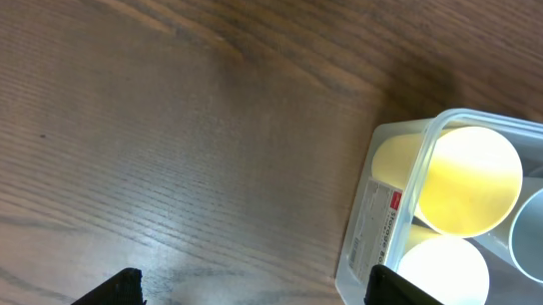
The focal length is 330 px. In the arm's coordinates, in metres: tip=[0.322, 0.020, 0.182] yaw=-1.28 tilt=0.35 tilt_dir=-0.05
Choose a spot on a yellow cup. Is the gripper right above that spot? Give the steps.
Yellow cup: at (470, 191)
Going straight down, the gripper lands at: (220, 179)
Offset right in the image ≈ 0.182 m
Offset up in the image ≈ 0.000 m
Image right, in the arm's axes = (cos(yaw), sin(yaw)) = (cos(-1.28), sin(-1.28)) = (0.287, -0.958)
Image up, in the arm's axes = (-sin(yaw), cos(yaw)) = (0.958, 0.287)
Move = offset right × image right + offset up × image up = 0.182 × (0.287, -0.958) + 0.000 × (0.958, 0.287) = (0.052, -0.174) m
New position = tip + move = (0.322, 0.020) + (0.052, -0.174) = (0.374, -0.154) m
Distance to move = √(0.052² + (-0.174)²) = 0.182 m
Lined up (within 0.02 m)? 0.182 ≥ 0.02, so no
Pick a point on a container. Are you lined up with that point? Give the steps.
Container: at (537, 139)
Going straight down, the gripper lands at: (220, 179)
Offset right in the image ≈ 0.200 m
Offset up in the image ≈ 0.040 m
Image right, in the arm's axes = (cos(yaw), sin(yaw)) = (cos(-1.28), sin(-1.28)) = (0.287, -0.958)
Image up, in the arm's axes = (-sin(yaw), cos(yaw)) = (0.958, 0.287)
Move = offset right × image right + offset up × image up = 0.200 × (0.287, -0.958) + 0.040 × (0.958, 0.287) = (0.096, -0.180) m
New position = tip + move = (0.322, 0.020) + (0.096, -0.180) = (0.418, -0.160) m
Distance to move = √(0.096² + (-0.180)²) = 0.204 m
Lined up (within 0.02 m)? 0.204 ≥ 0.02, so no
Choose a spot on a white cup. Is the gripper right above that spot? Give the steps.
White cup: at (526, 241)
Going straight down, the gripper lands at: (220, 179)
Offset right in the image ≈ 0.228 m
Offset up in the image ≈ -0.038 m
Image right, in the arm's axes = (cos(yaw), sin(yaw)) = (cos(-1.28), sin(-1.28)) = (0.287, -0.958)
Image up, in the arm's axes = (-sin(yaw), cos(yaw)) = (0.958, 0.287)
Move = offset right × image right + offset up × image up = 0.228 × (0.287, -0.958) + (-0.038) × (0.958, 0.287) = (0.029, -0.229) m
New position = tip + move = (0.322, 0.020) + (0.029, -0.229) = (0.351, -0.209) m
Distance to move = √(0.029² + (-0.229)²) = 0.231 m
Lined up (within 0.02 m)? 0.231 ≥ 0.02, so no
